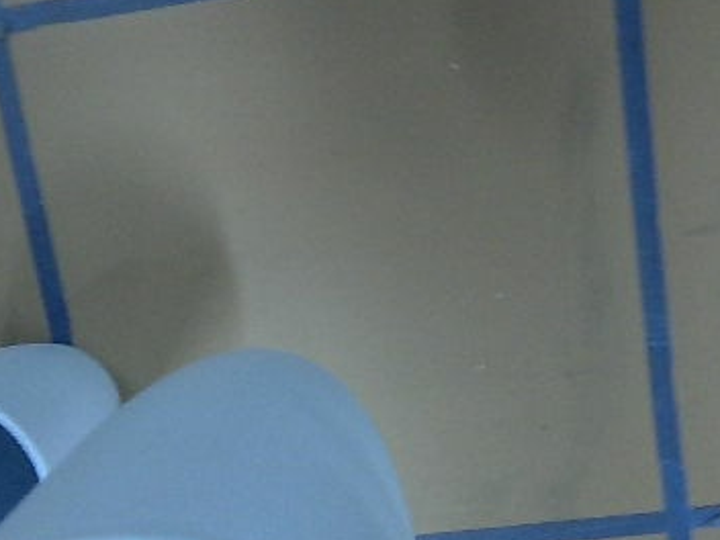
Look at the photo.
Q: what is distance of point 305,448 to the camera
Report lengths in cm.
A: Roughly 16.4 cm from the viewpoint.
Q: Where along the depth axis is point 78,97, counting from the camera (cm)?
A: Approximately 38.1 cm.
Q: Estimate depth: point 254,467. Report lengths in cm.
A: 14.8 cm or so.
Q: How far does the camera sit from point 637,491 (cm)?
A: Maybe 38.9 cm.
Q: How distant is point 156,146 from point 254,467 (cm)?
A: Close to 25.5 cm.
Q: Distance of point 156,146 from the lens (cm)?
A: It's 38.2 cm away.
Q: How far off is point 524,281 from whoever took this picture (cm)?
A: It's about 37.8 cm away.
